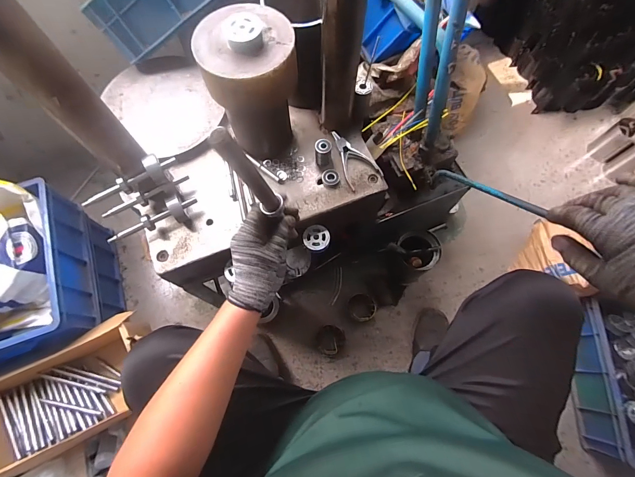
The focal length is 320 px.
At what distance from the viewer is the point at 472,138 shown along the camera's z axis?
1.17 m

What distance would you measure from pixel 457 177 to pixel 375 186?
0.545 ft

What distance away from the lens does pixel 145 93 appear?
2.230 feet

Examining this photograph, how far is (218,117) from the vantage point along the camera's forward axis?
2.163 feet

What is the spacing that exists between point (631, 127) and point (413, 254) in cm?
88.0

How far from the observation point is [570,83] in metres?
1.15

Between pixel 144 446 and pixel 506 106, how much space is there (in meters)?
1.48

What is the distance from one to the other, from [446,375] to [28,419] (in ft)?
3.09

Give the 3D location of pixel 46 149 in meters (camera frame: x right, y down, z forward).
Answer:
(-0.943, -0.309, 1.117)

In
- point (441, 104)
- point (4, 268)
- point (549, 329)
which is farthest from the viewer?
point (4, 268)

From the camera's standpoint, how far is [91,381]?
800 mm

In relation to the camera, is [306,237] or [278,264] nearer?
[278,264]

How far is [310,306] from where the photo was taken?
3.203ft

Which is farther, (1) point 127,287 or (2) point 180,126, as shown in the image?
(1) point 127,287

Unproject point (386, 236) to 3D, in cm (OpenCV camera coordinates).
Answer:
(22.1, -0.7, 102.8)

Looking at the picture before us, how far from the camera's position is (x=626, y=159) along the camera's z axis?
3.538 feet

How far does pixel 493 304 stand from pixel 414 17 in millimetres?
579

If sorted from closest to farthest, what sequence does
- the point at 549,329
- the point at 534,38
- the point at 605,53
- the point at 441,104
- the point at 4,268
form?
the point at 549,329 < the point at 441,104 < the point at 4,268 < the point at 605,53 < the point at 534,38

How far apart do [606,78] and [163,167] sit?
57.01 inches

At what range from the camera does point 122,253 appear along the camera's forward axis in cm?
103.5

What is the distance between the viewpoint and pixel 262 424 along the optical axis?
1.858 feet

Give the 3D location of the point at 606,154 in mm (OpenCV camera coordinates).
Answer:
(1015, -295, 1127)
